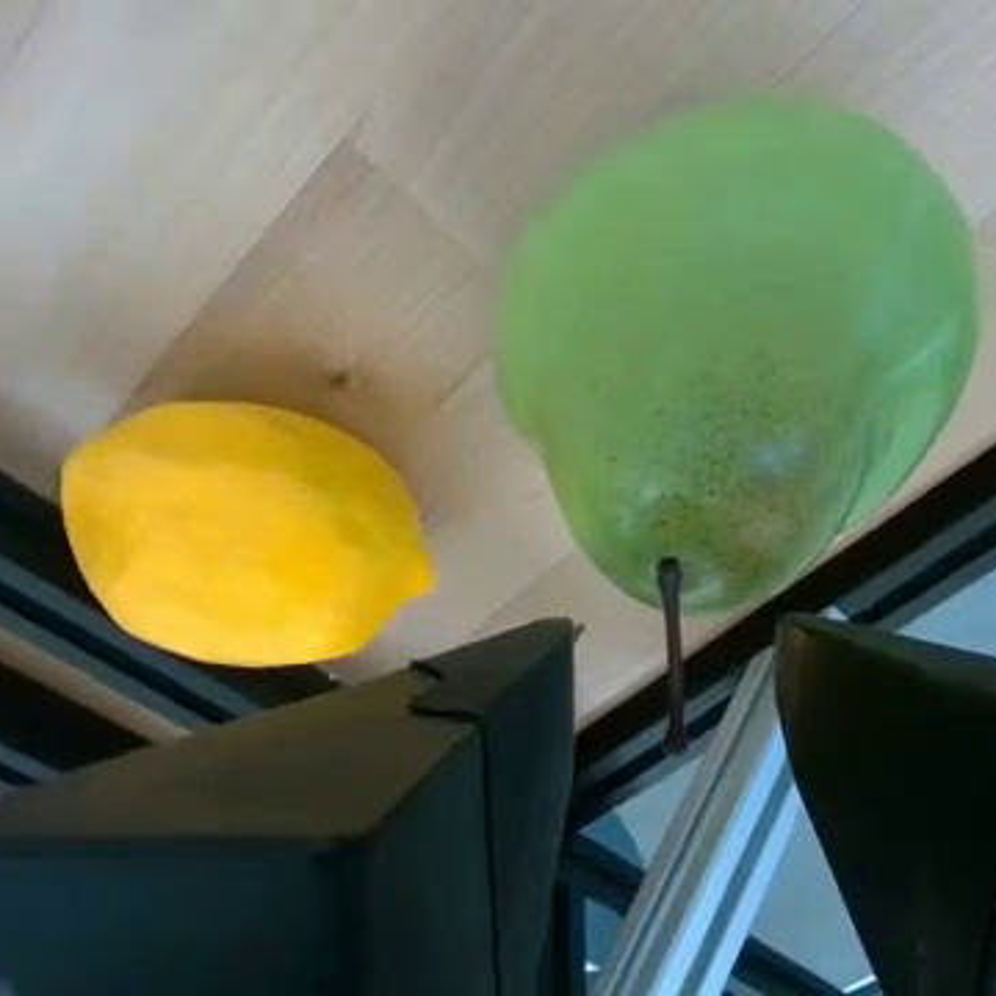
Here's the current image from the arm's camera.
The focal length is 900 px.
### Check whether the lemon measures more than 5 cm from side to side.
Yes.

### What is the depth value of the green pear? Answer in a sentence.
From the lens, the green pear is about 11.2 cm away.

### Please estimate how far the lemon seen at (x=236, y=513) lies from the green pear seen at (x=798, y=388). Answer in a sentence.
Taking depth into account, the lemon seen at (x=236, y=513) and the green pear seen at (x=798, y=388) are 9.8 cm apart.

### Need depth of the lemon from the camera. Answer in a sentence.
The z-distance from the camera to the lemon is 15.5 cm.

